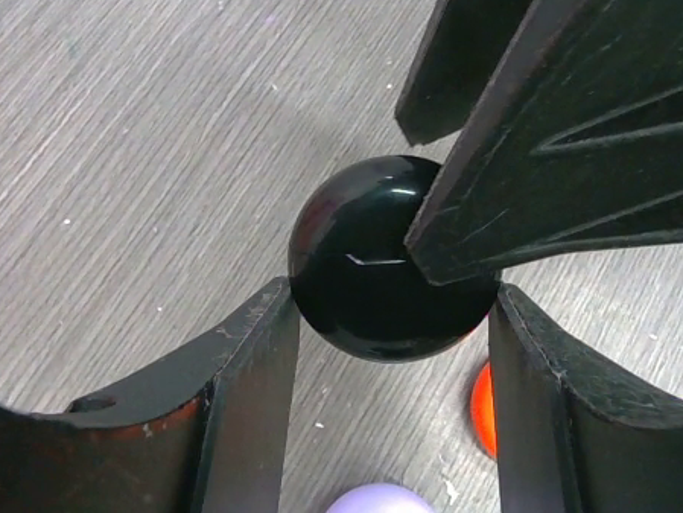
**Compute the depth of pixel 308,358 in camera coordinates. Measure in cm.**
24.2 cm

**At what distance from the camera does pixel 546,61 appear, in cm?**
8.2 cm

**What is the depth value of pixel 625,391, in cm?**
7.9 cm

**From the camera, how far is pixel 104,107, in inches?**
10.3 in

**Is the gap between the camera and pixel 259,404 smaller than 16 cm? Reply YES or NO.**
YES

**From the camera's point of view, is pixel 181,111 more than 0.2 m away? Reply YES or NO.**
YES

